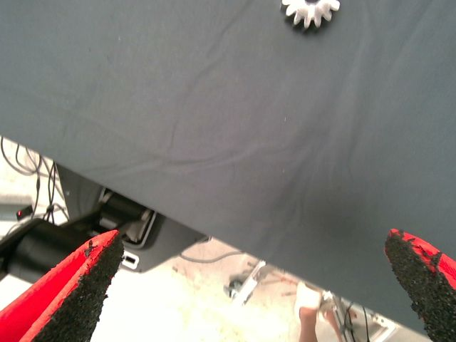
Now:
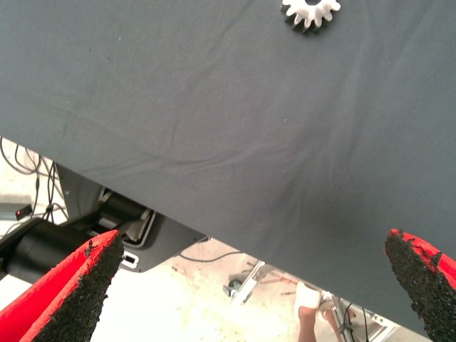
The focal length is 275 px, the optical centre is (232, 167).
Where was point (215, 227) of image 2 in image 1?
[215, 227]
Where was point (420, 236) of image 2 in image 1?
[420, 236]
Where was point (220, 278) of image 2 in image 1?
[221, 279]
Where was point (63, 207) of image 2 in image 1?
[64, 208]
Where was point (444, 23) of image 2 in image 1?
[444, 22]
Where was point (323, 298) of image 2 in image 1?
[323, 298]
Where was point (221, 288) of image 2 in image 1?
[221, 288]
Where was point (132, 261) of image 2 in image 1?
[133, 261]
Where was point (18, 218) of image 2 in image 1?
[18, 218]
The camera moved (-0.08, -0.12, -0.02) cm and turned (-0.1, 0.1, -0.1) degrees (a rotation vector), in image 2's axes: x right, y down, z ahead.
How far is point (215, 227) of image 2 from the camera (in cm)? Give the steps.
In image 1: (215, 227)
Lens distortion: small
Corrected for the turn = (215, 227) rotated by (0.1, -0.1, 0.1) degrees = (214, 226)
Parallax in x = 214 - 215 = -1 px, too small to triangulate
Depth by eye ≈ 32.9 cm
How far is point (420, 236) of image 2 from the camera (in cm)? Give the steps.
In image 1: (420, 236)
Lens distortion: small
Corrected for the turn = (420, 236) rotated by (0.1, -0.1, 0.1) degrees = (419, 236)
Parallax in x = 419 - 420 = -1 px, too small to triangulate
Depth by eye ≈ 32.0 cm
